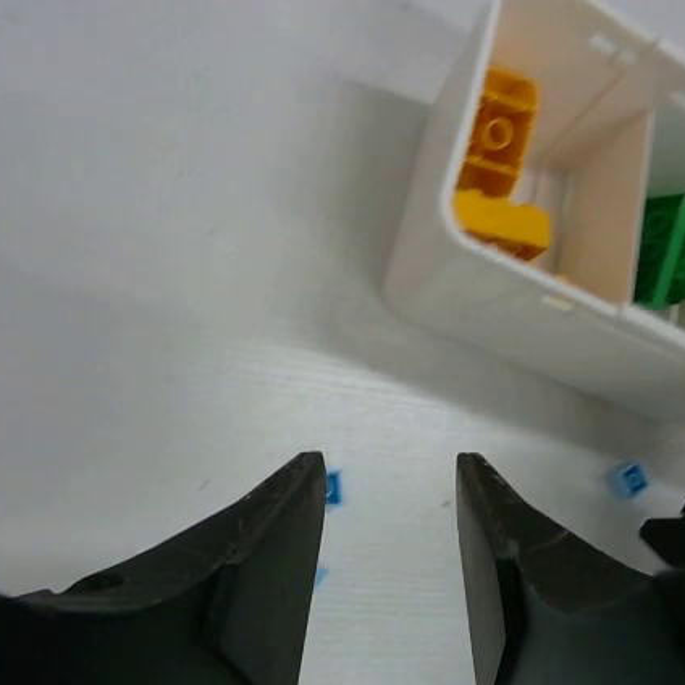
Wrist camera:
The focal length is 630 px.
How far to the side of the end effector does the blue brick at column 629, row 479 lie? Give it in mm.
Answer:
115 mm to the right, approximately.
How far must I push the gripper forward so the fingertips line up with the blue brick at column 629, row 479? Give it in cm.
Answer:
The blue brick at column 629, row 479: 9.5 cm.
